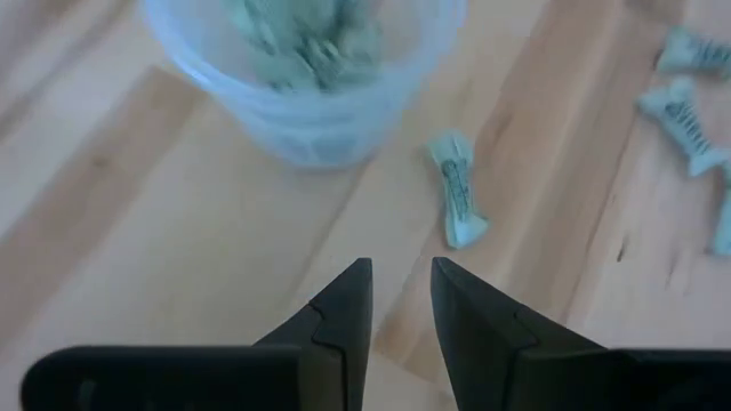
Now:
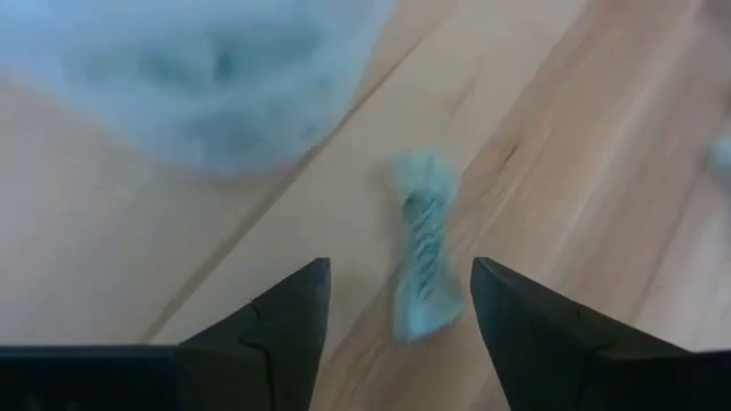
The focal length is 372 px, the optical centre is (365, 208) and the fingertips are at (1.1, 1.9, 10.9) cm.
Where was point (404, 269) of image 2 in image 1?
[447, 207]
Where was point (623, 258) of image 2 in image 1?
[587, 181]
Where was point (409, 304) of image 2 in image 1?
[455, 226]
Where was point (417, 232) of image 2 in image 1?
[452, 183]
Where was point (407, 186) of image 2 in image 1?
[440, 157]
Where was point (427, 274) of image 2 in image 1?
[463, 207]
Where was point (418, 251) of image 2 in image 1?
[455, 194]
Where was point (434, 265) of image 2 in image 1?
[466, 201]
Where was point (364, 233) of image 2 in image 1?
[416, 195]
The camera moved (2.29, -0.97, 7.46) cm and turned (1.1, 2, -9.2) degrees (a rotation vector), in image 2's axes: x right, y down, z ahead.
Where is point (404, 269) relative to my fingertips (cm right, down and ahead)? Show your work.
In image 1: (447, 207)
Lens distortion: small
With the camera's turn undone = (447, 207) rotated by (-1.1, -2, 9.2) degrees = (432, 226)
Shift in y = 226 - 269 = -43 px
Pixels from centre = 226 - 208 = 18 px
Depth = (focal length × move down - pixels from centre × move ahead) / shift = (372 × (-0.97) - 18 × 7.46) / (-43) = (-360.84 - 134.28) / (-43) = -495.12 / (-43) = 11.5 cm
Right of the camera = (x - centre x) × depth / focal length = (404 - 365) × 11.5 / 372 = 1.2 cm
Down from the camera = (y - centre y) × depth / focal length = (269 - 208) × 11.5 / 372 = 1.9 cm
From the fingertips = (right, down, depth) - fingertips = (1.2, 1.9, 11.5) - (1.1, 1.9, 10.9) = (0.1, 0.0, 0.6) cm
If I closed now, would that point be between the fingertips? maybe
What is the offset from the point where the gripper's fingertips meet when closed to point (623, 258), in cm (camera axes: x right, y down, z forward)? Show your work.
In image 1: (587, 181)
Lens distortion: small
With the camera's turn undone = (587, 181) rotated by (-1.1, -2, 9.2) degrees = (571, 223)
Shift in x = 571 - 623 = -52 px
Pixels from centre = 571 - 365 = 206 px
Depth = (focal length × move right - pixels from centre × move ahead) / shift = (372 × 2.29 - 206 × 7.46) / (-52) = (851.88 - 1536.76) / (-52) = -684.88 / (-52) = 13.2 cm
Right of the camera = (x - centre x) × depth / focal length = (623 - 365) × 13.2 / 372 = 9.2 cm
Down from the camera = (y - centre y) × depth / focal length = (258 - 208) × 13.2 / 372 = 1.8 cm
From the fingertips = (right, down, depth) - fingertips = (9.2, 1.8, 13.2) - (1.1, 1.9, 10.9) = (8.1, -0.1, 2.3) cm
If I closed now, would that point be between the fingertips? no
